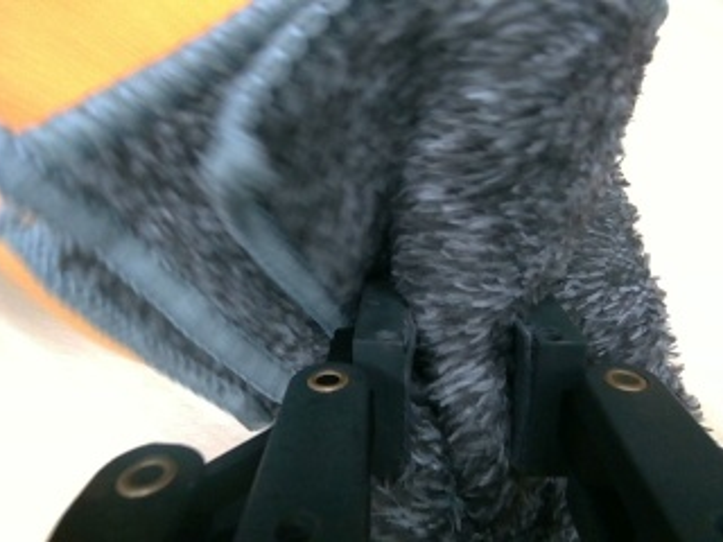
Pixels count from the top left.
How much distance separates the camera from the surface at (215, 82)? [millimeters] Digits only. 80
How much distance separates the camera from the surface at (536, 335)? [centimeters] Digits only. 7.4
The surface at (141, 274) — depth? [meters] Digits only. 0.087
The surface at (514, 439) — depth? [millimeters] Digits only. 80
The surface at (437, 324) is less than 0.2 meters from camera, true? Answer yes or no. Yes.
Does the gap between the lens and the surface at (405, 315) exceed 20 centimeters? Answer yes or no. No.
